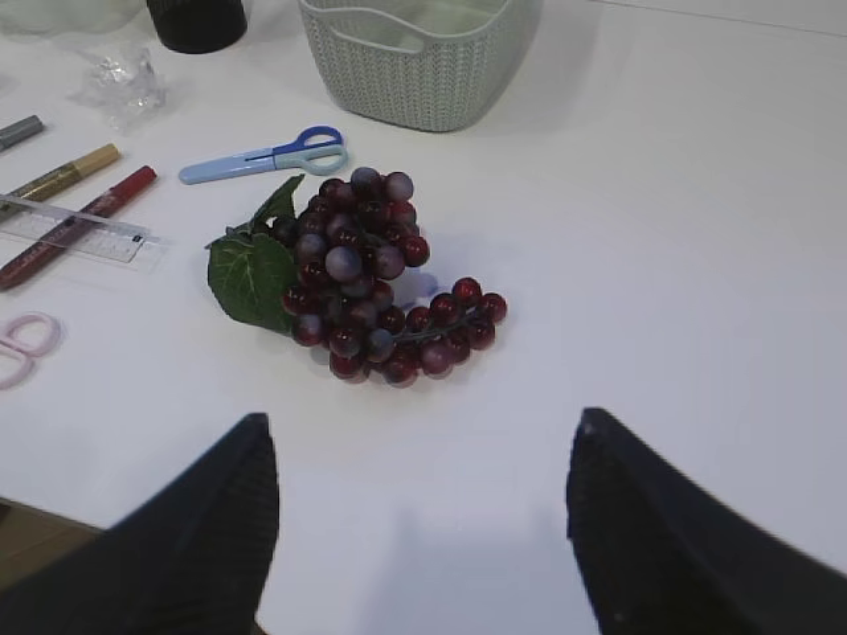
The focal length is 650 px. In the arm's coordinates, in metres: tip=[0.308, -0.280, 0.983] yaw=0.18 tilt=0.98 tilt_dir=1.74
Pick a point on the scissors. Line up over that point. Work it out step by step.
Scissors: pixel (16, 349)
Spot straight below the gripper: (405, 594)
Error right in the picture ≈ -0.230 m
Error up in the picture ≈ 0.137 m
Picture right, in the arm's axes = (cos(yaw), sin(yaw)) = (cos(0.18), sin(0.18)) = (0.984, 0.179)
Picture up, in the arm's axes = (-sin(yaw), cos(yaw)) = (-0.179, 0.984)
Move = error right * picture right + error up * picture up = -0.230 * (0.984, 0.179) + 0.137 * (-0.179, 0.984) = (-0.251, 0.094) m
New position = tip + move = (0.308, -0.280) + (-0.251, 0.094) = (0.057, -0.186) m
Length of the move = sqrt((-0.251)^2 + 0.094^2) = 0.268 m
Lined up already (within 0.02 m)? 0.268 >= 0.02, so no
